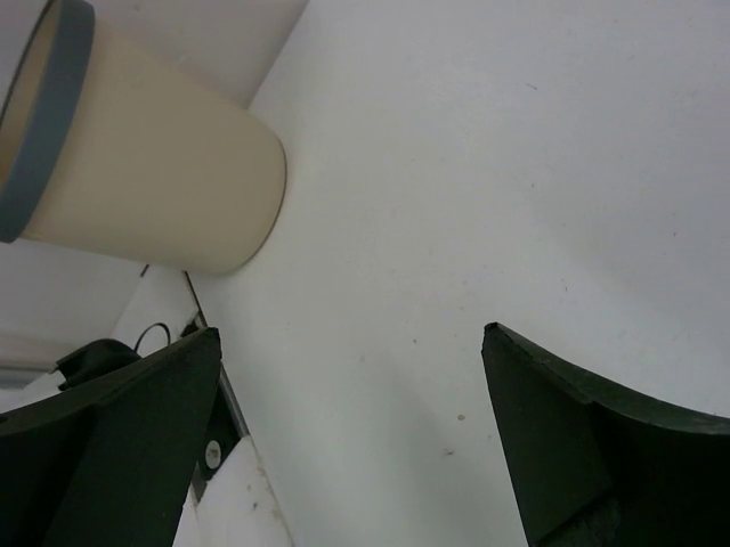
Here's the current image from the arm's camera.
[request] please estimate depth for pixel (220, 214)
[reply] approximately 473 mm
[request] Find the distance between pixel (634, 456) and the camera.
[reply] approximately 63 mm
[request] For this image, determine the depth of pixel (541, 138).
[reply] approximately 321 mm
